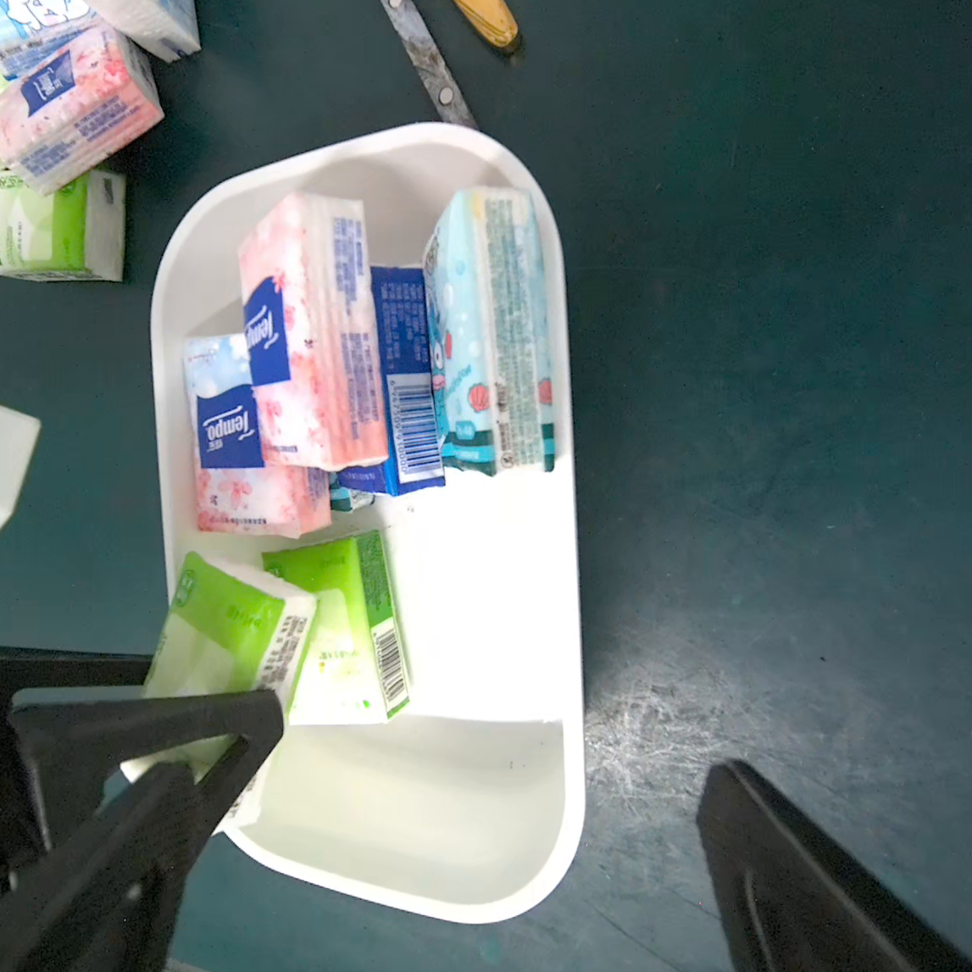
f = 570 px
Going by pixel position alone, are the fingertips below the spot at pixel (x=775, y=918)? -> No.
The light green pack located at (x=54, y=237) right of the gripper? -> No.
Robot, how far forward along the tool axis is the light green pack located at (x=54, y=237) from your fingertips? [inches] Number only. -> 10
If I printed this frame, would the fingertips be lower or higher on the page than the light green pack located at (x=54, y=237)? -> Lower.
